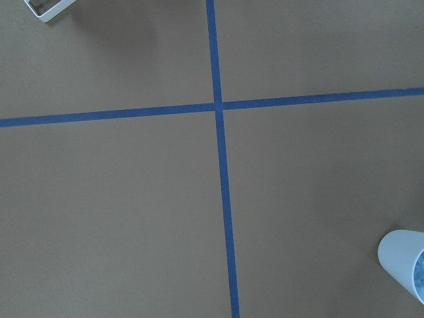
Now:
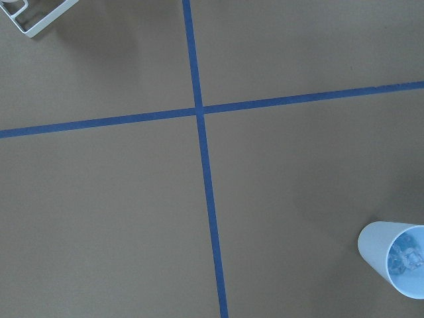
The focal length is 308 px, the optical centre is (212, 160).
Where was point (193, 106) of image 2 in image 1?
[212, 101]
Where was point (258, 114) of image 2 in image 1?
[279, 113]
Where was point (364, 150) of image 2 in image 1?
[389, 155]
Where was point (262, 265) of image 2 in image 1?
[276, 270]
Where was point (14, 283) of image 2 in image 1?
[19, 278]
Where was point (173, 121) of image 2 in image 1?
[190, 116]
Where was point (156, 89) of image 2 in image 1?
[174, 82]
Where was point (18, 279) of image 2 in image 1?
[24, 274]
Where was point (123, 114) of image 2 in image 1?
[139, 106]
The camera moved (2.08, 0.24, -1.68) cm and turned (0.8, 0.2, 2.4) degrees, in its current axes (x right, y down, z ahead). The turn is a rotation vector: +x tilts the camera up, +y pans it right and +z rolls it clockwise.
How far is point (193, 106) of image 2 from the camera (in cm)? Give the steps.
Same point in image 1: (212, 101)
Lens distortion: small
Without the rotation = (212, 101) rotated by (-0.8, -0.2, -2.4) degrees = (209, 106)
Parallax in x = 209 - 193 = 16 px
Pixels from centre = 209 - 212 = -3 px
Depth = (focal length · move right - pixels from centre · move ahead) / parallax = (308 · 2.08 - (-3) · (-1.68)) / 16 = (640.64 - 5.04) / 16 = 635.6 / 16 = 39.7 cm
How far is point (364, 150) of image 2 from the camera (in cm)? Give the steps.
Same point in image 1: (389, 155)
Lens distortion: small
Without the rotation = (389, 155) rotated by (-0.8, -0.2, -2.4) degrees = (387, 152)
Parallax in x = 387 - 364 = 23 px
Pixels from centre = 387 - 212 = 175 px
Depth = (focal length · move right - pixels from centre · move ahead) / parallax = (308 · 2.08 - 175 · (-1.68)) / 23 = (640.64 - (-294)) / 23 = 934.64 / 23 = 40.6 cm
